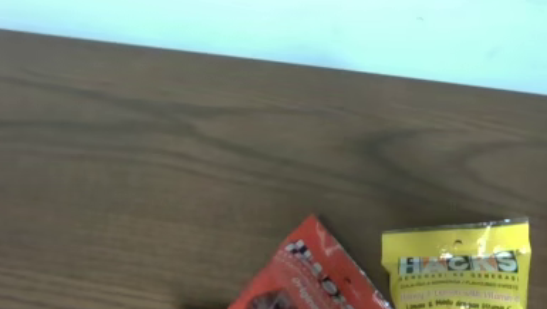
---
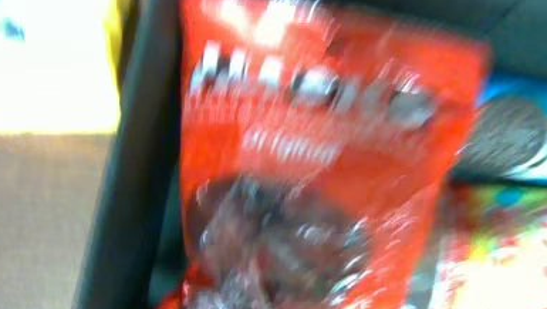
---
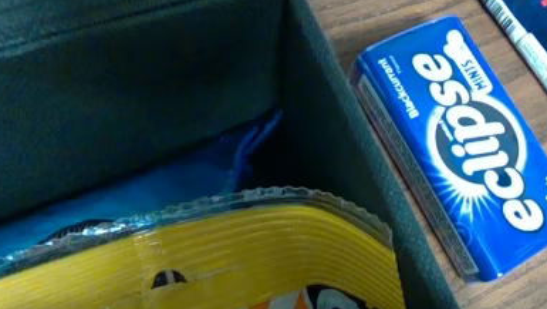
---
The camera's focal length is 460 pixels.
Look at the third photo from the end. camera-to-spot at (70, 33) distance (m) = 0.61
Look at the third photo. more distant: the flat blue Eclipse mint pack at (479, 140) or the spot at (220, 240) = flat blue Eclipse mint pack at (479, 140)
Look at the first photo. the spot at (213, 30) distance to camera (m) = 0.55
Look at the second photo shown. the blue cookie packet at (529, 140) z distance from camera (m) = 0.18
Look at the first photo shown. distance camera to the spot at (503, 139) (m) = 0.43
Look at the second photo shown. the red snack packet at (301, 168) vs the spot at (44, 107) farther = spot at (44, 107)
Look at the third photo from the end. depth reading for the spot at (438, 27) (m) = 0.46
